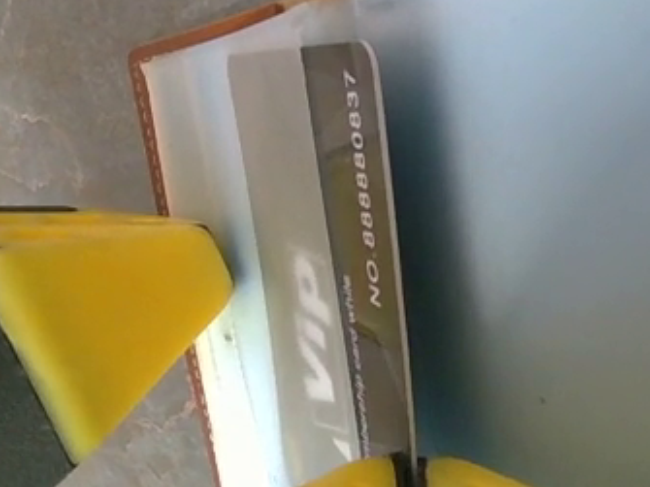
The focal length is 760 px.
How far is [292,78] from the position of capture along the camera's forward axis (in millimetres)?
109

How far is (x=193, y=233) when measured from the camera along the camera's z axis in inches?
5.42

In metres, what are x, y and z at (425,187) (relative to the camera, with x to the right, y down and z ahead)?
(0.013, -0.007, 0.097)

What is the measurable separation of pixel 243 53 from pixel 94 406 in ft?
0.195

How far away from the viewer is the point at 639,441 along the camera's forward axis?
0.262ft

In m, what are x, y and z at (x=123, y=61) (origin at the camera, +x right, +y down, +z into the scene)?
(-0.044, -0.040, 0.170)

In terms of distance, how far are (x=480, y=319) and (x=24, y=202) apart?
213 millimetres

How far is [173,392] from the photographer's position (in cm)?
20.9

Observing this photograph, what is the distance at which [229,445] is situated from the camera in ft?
0.544

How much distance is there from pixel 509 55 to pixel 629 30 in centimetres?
1.5

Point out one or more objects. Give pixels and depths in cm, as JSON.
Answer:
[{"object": "grey plastic VIP card", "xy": [321, 196], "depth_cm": 10.8}]

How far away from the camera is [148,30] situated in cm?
15.6

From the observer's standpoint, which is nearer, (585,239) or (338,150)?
(585,239)

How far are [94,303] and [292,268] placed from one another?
31mm

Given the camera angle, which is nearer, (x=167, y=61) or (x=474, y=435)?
(x=474, y=435)

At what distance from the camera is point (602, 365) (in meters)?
0.081

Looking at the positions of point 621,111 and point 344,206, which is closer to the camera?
point 621,111

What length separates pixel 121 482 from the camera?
11.12 inches
